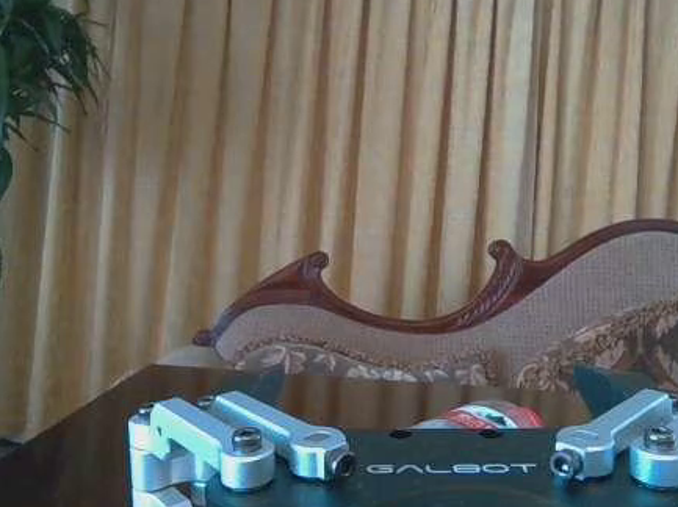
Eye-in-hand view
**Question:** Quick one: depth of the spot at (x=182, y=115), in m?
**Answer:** Roughly 2.433 meters from the viewpoint.

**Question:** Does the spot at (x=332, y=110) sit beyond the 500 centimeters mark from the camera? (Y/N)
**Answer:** N

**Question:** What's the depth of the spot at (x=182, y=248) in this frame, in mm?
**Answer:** I'd estimate 2470 millimeters.

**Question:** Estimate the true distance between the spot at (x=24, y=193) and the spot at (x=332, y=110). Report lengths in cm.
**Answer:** It comes to 120.8 centimeters.

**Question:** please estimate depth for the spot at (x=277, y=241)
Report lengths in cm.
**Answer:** The depth is 244.9 centimeters.

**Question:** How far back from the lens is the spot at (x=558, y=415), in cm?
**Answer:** It's roughly 57.6 centimeters from the lens.

